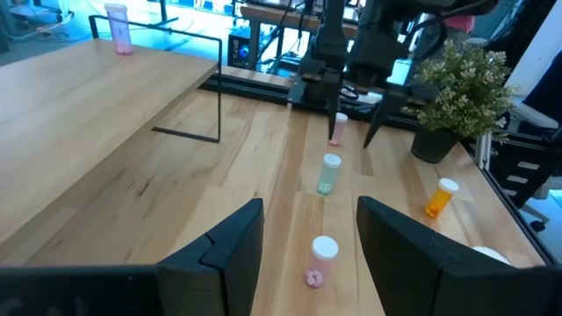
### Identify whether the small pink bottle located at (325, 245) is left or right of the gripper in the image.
right

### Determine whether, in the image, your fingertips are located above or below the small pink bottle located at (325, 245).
above

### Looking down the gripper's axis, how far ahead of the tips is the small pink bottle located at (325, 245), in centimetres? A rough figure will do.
15

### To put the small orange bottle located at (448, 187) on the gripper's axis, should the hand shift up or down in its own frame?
down

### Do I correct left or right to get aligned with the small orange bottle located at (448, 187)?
right

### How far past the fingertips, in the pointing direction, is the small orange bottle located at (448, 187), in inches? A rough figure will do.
11

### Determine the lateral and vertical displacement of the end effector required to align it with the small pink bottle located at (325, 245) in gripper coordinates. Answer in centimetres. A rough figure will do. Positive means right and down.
3, 13

